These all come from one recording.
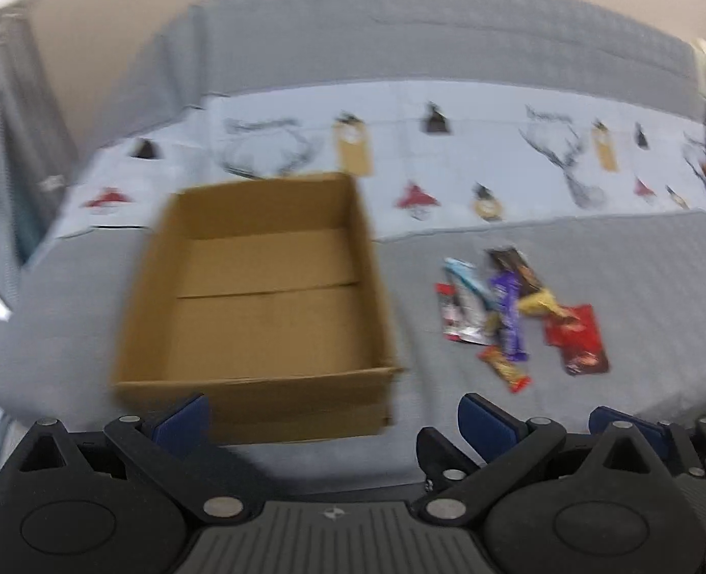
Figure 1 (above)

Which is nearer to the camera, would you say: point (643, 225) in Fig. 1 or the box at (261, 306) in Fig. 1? the box at (261, 306) in Fig. 1
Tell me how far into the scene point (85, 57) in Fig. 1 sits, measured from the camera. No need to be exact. about 0.69 meters
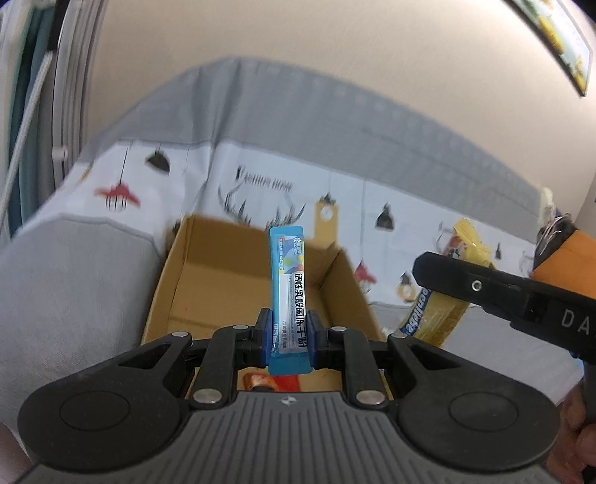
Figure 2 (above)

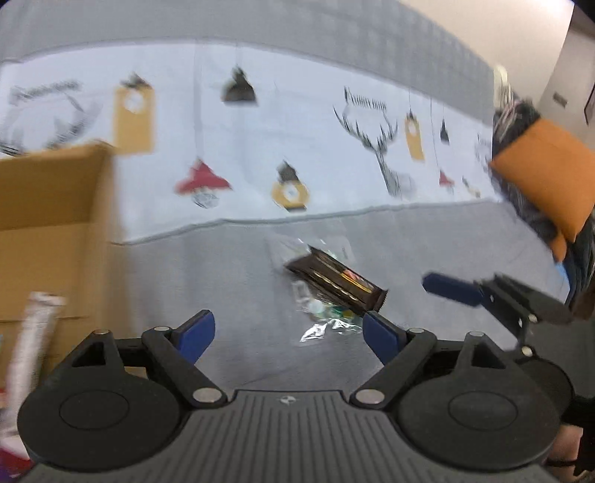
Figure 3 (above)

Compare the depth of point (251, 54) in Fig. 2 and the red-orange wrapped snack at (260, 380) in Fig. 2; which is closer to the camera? the red-orange wrapped snack at (260, 380) in Fig. 2
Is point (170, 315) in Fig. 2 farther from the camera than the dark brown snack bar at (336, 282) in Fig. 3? yep
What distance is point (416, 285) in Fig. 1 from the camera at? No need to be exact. about 0.56 meters
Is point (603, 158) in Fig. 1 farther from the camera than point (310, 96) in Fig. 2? yep
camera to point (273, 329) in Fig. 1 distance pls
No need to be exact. about 0.48 meters
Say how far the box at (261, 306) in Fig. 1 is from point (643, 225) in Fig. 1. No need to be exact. about 0.80 meters
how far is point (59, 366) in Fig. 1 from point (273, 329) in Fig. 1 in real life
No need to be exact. about 0.27 meters
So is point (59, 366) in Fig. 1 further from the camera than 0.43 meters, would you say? nope
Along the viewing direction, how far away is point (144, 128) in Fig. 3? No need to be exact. about 0.33 meters
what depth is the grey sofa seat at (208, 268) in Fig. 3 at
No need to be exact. about 0.31 meters
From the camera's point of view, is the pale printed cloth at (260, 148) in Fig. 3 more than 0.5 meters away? nope
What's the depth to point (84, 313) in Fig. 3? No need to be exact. about 0.20 meters
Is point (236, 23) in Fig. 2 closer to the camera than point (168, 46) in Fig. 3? nope
